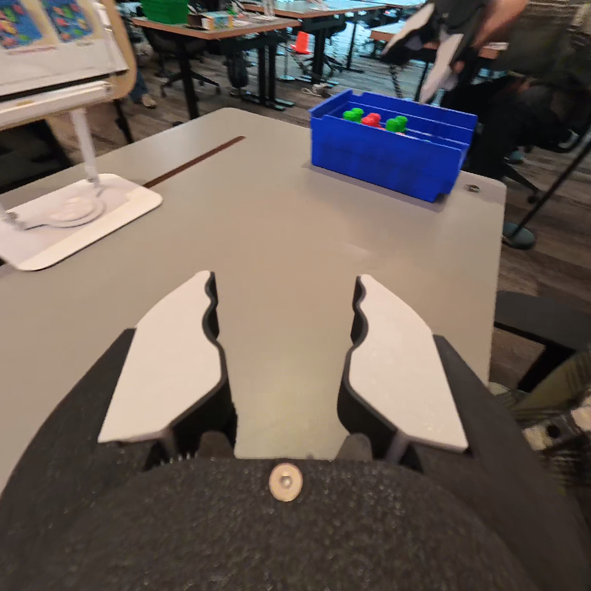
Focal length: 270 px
The small orange cone located at <301, 42> is at a depth of 488.5 centimeters.
Measured from the camera, the surface at <405, 275> is 39.4 centimeters away.
Of the green plastic bin located at <163, 8> and the printed picture board located at <33, 28>, the more distant from the viewpoint is the green plastic bin.
Relative to the camera, the white flat-based stand located at <65, 215> sits at a depth of 40.5 centimeters.
The pale grey tabletop located at <280, 222> appears at a camera distance of 45.2 centimeters.
The surface at <557, 447> is at a depth of 26.7 centimeters.
